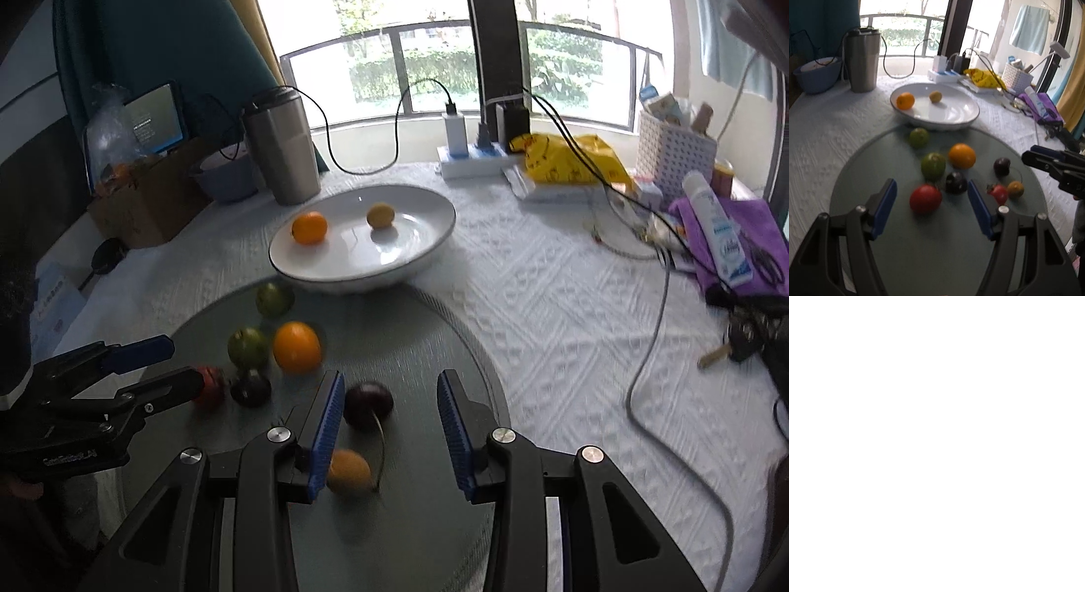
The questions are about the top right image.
I'd like to know how much farther the small yellow fruit near x=935, y=96 is than the red tomato near x=925, y=201 from where the camera is.
Answer:
about 152 mm
What is the distance between the white plate near x=955, y=118 and the small yellow fruit near x=935, y=96, measured point to point?
Answer:
about 64 mm
Quick one: the small red fruit near x=998, y=193 or the white plate near x=955, y=118, which is farther out from the camera?
Answer:
the white plate
Tell me the distance between the steel tumbler near x=863, y=60 and the spot at x=998, y=227.
Answer:
about 355 mm
Is it the spot at x=998, y=227 or the steel tumbler near x=863, y=60 that's farther from the camera?
Answer:
the steel tumbler near x=863, y=60
Depth reading at the spot at x=1047, y=179?
Answer:
about 210 mm
how far behind the spot at x=860, y=190, depth-wise, is the spot at x=884, y=140?
Answer:
about 61 mm
Along the viewing direction, how far away is the spot at x=894, y=204?
Answer:
about 140 mm
